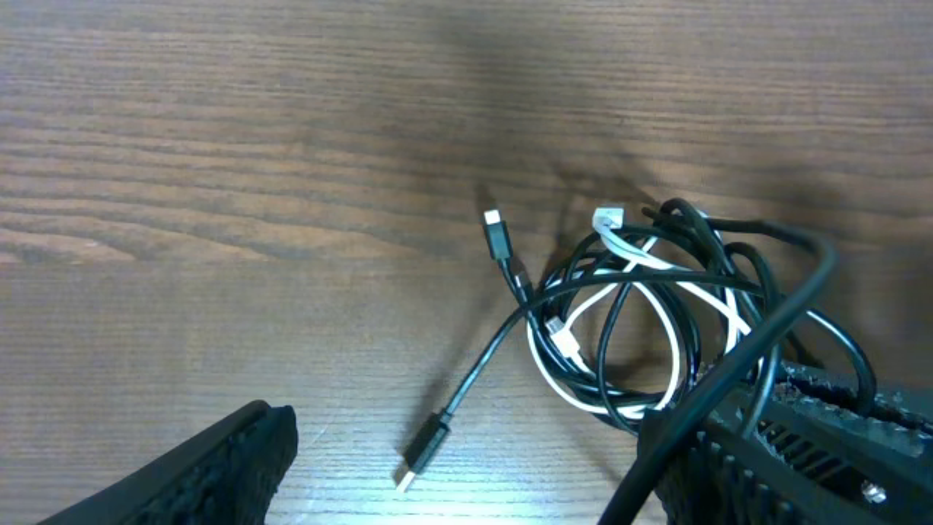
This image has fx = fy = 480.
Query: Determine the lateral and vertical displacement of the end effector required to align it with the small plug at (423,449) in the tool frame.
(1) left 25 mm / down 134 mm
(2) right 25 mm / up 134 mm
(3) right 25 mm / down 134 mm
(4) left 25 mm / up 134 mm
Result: (1) left 25 mm / down 134 mm
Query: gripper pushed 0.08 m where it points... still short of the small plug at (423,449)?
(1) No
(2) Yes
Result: (2) Yes
